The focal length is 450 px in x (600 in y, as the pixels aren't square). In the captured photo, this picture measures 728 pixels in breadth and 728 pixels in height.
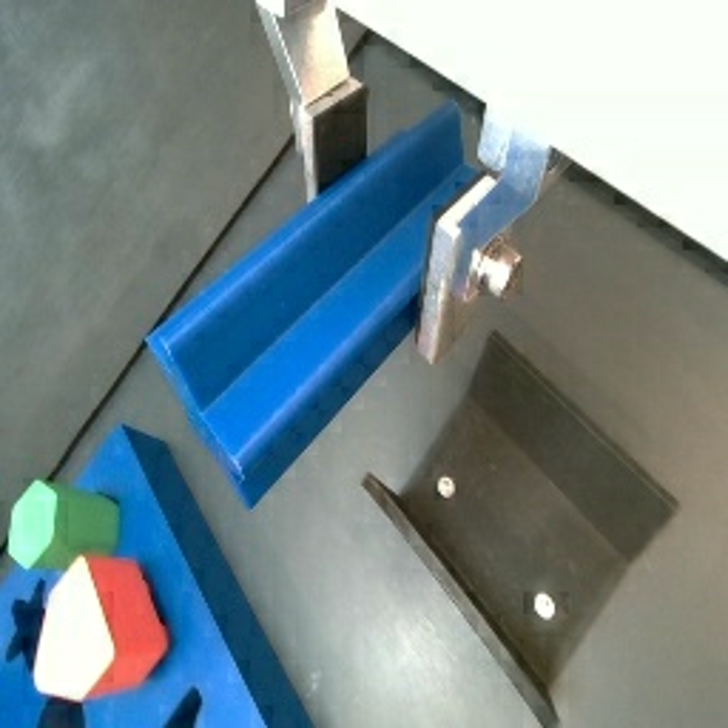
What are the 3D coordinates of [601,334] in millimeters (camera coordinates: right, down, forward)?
(163, -16, 293)

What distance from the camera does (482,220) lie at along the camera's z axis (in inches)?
4.36

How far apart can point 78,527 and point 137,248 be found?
7.63 inches

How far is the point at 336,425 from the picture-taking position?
33.7cm

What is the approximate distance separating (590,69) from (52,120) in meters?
0.43

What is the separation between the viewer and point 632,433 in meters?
0.27

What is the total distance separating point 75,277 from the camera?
0.39 m

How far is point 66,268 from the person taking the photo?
0.38m

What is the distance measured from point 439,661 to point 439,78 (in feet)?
1.14

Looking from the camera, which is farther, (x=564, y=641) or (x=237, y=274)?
(x=564, y=641)

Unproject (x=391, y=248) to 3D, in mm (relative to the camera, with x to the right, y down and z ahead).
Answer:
(11, -29, 143)

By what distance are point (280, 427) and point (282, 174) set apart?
1.141ft

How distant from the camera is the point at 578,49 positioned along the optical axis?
0.207 feet

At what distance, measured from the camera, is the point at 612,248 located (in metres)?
0.30

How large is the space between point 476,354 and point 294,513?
0.520ft

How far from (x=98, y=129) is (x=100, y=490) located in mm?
225

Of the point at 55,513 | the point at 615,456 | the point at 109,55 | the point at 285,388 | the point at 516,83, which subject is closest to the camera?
the point at 516,83

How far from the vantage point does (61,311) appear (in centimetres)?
38.8

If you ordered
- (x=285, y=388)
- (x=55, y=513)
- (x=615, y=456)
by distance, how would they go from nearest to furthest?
1. (x=285, y=388)
2. (x=615, y=456)
3. (x=55, y=513)

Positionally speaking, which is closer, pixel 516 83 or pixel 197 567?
pixel 516 83

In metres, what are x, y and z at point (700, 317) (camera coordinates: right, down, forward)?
(0.216, -0.024, 0.276)

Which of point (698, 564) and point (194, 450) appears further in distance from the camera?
point (194, 450)

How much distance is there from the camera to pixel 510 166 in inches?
4.14
